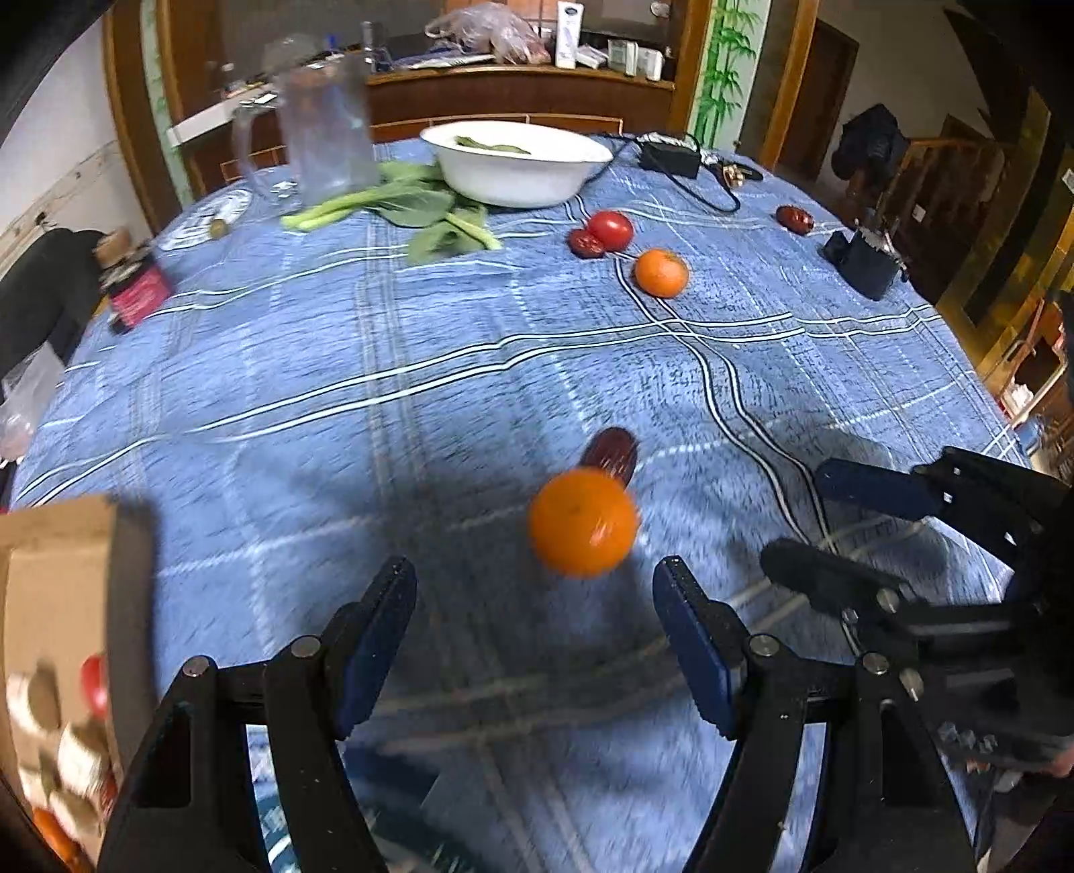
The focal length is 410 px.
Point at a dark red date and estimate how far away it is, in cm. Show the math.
Position in the image: (610, 452)
Edge pixels: (589, 441), (637, 462)
Size in the image = sqrt((637 - 589)^2 + (462 - 441)^2) = 52 px
Actual size: about 2.0 cm
Depth = focal length * actual size / size in the image = 410 * 2.0 / 52 = 15.8 cm
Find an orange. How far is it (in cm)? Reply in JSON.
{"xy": [581, 523], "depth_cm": 12.5}
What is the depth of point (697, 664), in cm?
7.8
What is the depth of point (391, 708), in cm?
11.1
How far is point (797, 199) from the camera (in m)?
0.391
